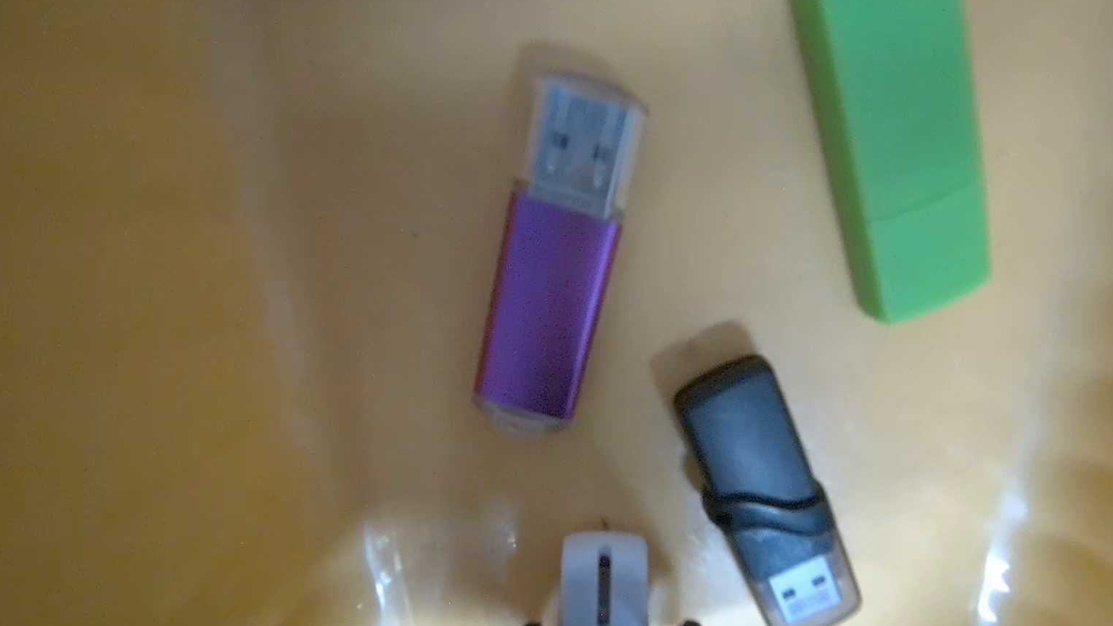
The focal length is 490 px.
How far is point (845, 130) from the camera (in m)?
0.070
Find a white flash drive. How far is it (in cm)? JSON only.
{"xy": [604, 590], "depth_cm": 8.7}
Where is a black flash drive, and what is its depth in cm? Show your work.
Position in the image: (764, 496)
Edges: (714, 522), (815, 479)
Span in pixels = √((815 − 714)² + (522 − 479)²) = 110 px
Actual span ≈ 2.0 cm
Depth = focal length × actual span ÷ span in pixels = 490 × 2.0 ÷ 110 = 8.9 cm
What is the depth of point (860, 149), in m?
0.070
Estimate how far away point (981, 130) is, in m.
0.076
